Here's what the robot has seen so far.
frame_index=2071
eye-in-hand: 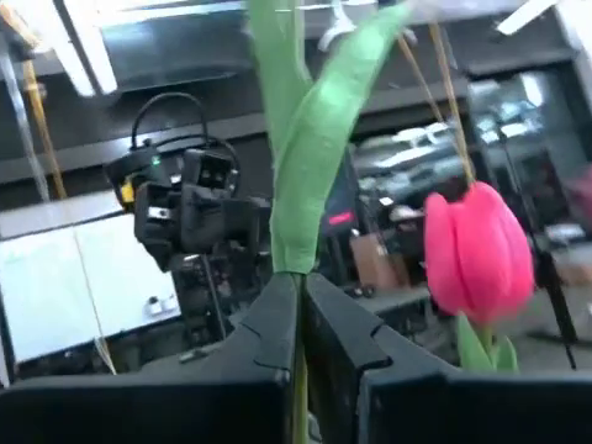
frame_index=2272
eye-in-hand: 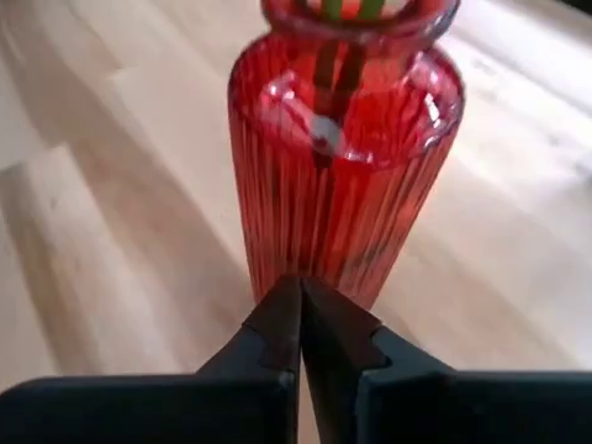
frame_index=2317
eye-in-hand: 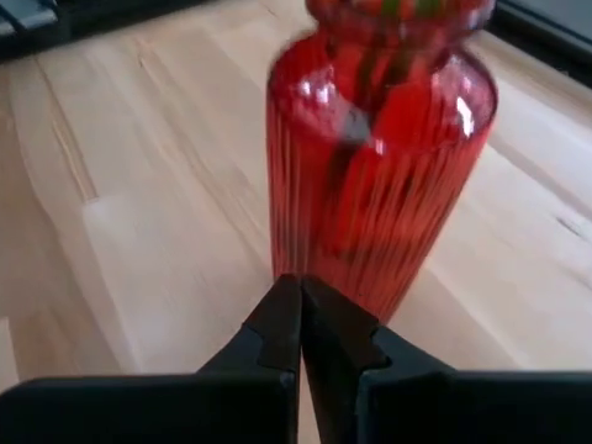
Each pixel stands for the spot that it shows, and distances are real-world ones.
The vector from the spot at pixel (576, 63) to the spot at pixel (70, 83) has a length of 0.36 m.
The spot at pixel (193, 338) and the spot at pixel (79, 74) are 0.24 m apart.
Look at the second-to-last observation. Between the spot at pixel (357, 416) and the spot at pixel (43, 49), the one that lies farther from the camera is the spot at pixel (43, 49).
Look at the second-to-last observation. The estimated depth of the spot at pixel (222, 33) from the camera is 0.30 m.
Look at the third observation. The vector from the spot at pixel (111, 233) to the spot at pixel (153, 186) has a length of 0.04 m.
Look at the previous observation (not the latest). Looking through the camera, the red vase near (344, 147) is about 0.08 m away.
